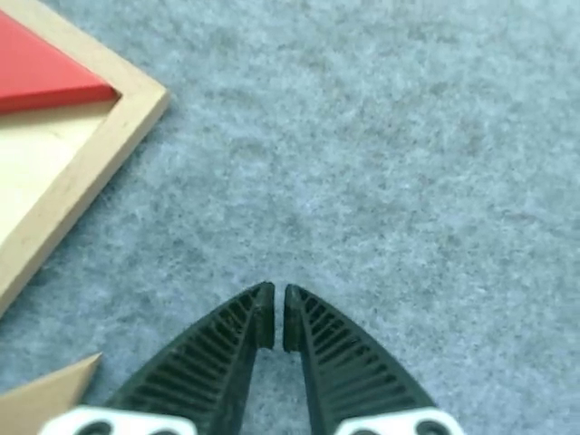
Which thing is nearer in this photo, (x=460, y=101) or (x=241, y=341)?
(x=241, y=341)

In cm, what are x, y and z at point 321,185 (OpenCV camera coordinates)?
(0.7, -1.1, 13.9)

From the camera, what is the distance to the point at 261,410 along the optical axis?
12.6 centimetres

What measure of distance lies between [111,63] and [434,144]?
11.0 centimetres

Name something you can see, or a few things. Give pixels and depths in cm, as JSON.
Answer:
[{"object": "tray", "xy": [99, 150], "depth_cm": 12.2}]

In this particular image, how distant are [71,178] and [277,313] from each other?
0.241 ft

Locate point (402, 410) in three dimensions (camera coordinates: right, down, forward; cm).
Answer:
(1.9, 3.7, 7.8)

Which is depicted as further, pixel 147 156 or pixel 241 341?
pixel 147 156

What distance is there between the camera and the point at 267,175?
0.448 ft

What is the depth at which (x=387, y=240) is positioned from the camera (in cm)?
14.0

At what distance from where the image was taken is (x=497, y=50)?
6.16 inches

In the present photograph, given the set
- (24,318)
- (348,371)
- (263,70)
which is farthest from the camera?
(263,70)

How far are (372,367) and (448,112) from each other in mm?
101

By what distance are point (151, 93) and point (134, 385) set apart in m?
0.086

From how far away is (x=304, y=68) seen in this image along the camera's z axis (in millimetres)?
144

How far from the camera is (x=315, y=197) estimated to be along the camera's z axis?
138mm

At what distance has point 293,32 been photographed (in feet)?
0.477

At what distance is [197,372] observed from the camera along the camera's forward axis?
88mm
